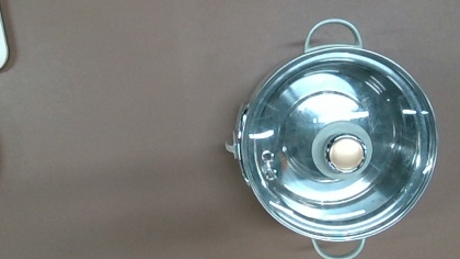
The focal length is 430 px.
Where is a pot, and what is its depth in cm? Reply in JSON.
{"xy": [334, 144], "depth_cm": 47.3}
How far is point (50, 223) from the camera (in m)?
0.69
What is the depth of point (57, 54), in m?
0.65
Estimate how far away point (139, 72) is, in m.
0.65
